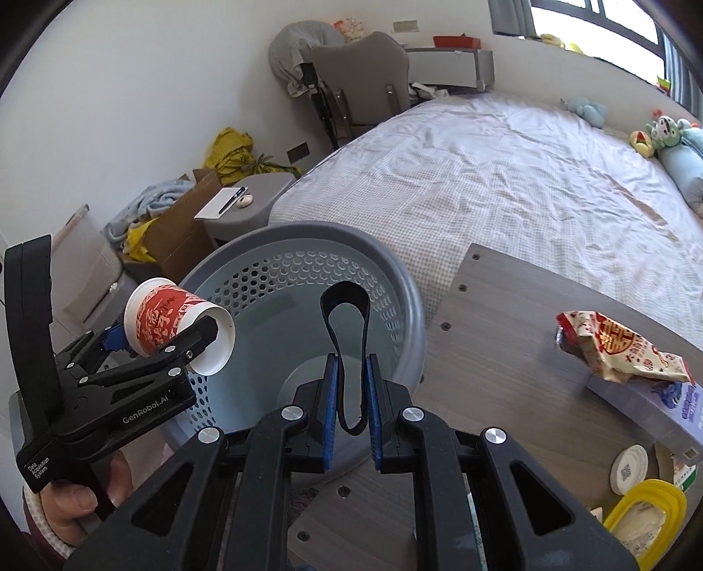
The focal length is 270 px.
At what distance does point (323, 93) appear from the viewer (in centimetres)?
112.3

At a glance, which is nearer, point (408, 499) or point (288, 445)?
point (288, 445)

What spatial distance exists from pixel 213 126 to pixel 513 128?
1.29 meters

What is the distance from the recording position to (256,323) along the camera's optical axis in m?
0.36

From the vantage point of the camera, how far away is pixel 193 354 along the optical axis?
0.14m

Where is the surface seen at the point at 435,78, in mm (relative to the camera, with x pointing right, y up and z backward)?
(393, 1020, -927)

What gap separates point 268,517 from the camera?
38 millimetres

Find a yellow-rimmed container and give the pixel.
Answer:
(646, 514)

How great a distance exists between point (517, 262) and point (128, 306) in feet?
1.14

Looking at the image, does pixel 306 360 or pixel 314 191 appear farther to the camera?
pixel 314 191

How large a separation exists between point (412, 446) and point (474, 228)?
0.41 meters

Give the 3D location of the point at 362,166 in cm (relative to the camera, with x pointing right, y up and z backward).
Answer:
(2.6, 30.8, -60.2)

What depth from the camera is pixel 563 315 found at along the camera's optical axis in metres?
0.15

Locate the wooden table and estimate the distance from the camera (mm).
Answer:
(483, 352), 184 mm

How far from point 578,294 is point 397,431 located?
0.23 metres

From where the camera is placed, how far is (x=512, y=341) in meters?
0.18

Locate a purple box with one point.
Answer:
(659, 413)

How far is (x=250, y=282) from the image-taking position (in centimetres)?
32.6

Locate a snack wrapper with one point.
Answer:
(615, 347)

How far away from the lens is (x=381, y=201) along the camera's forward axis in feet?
1.63

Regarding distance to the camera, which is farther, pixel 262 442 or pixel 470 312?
pixel 470 312
